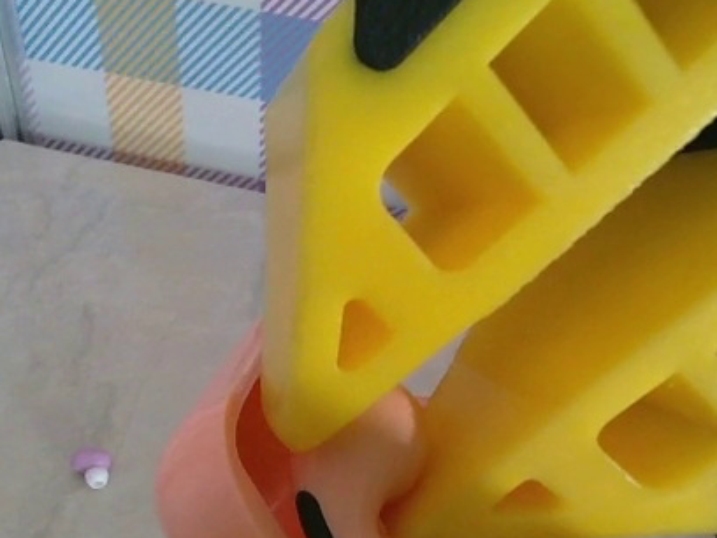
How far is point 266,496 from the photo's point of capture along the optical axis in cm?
7.4

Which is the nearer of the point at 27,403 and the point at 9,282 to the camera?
the point at 27,403

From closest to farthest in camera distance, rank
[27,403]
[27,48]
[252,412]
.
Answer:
[252,412] < [27,403] < [27,48]

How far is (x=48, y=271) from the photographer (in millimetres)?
571

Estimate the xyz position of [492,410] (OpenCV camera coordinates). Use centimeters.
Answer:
(1.4, 1.4, 6.9)

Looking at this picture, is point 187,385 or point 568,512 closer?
point 568,512

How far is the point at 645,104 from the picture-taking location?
0.05 meters

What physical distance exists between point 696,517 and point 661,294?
23 mm

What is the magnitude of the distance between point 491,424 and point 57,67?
0.83 meters

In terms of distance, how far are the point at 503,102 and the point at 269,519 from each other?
0.140ft

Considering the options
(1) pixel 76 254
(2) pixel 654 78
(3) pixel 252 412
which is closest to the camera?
(2) pixel 654 78

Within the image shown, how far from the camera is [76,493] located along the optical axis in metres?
0.39

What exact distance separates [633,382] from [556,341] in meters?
0.01

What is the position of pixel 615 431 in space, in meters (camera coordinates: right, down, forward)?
(0.027, 0.017, 0.069)

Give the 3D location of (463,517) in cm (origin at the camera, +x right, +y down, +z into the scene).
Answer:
(1.0, 2.4, 6.4)

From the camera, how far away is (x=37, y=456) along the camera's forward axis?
0.41 m

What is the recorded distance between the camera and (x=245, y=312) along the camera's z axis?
546 millimetres

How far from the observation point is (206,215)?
2.224 feet

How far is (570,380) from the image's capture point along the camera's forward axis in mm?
63

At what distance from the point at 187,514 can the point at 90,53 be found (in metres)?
0.80

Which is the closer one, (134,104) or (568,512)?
(568,512)

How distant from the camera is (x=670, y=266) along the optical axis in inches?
2.55

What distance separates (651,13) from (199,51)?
2.419ft
